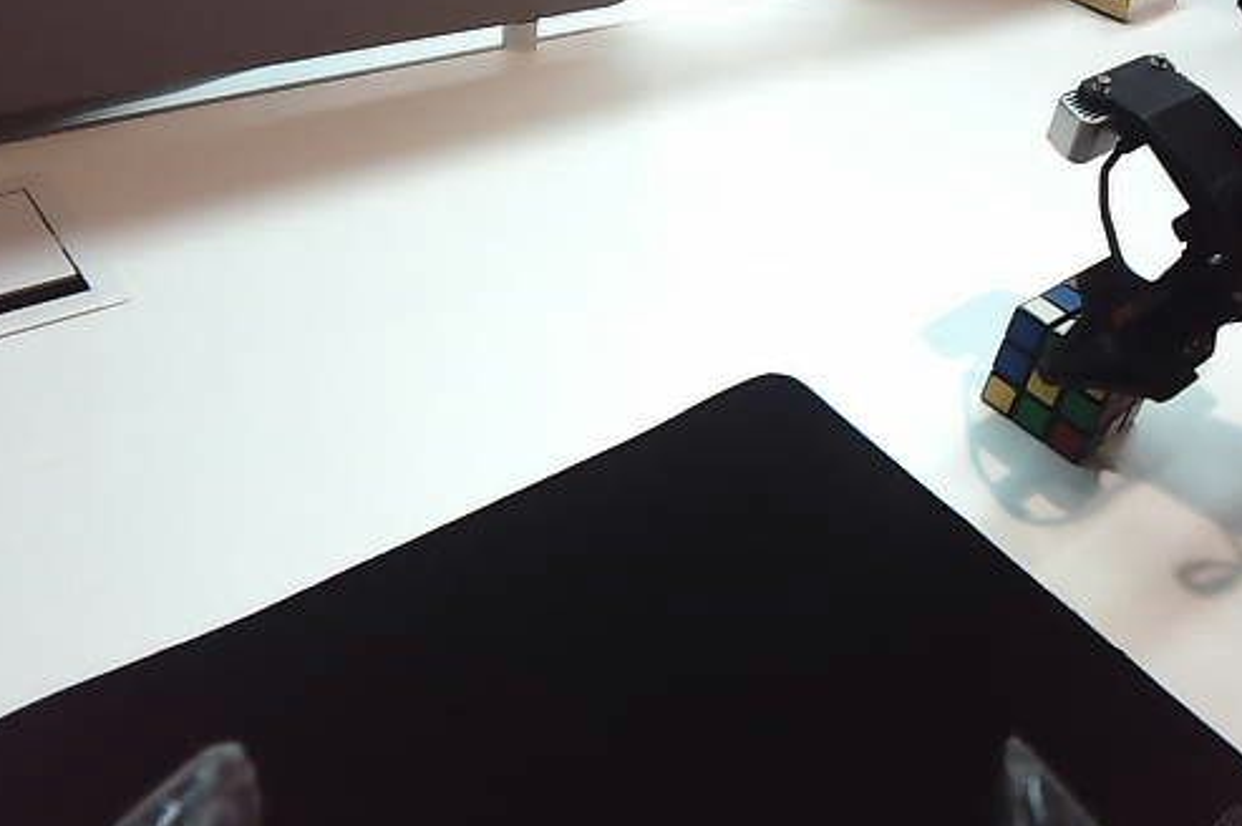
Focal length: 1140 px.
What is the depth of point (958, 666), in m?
0.44
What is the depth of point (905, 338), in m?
0.60
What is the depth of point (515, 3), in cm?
74.5
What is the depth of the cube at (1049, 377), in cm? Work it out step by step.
True span ~ 7.5 cm
Edge pixels: (1015, 312), (1090, 455)
Span in pixels = sqrt((1090 - 1015)**2 + (455 - 312)**2) = 161 px
Depth = focal length * true span / span in pixels = 1140 * 7.5 / 161 = 53.1 cm
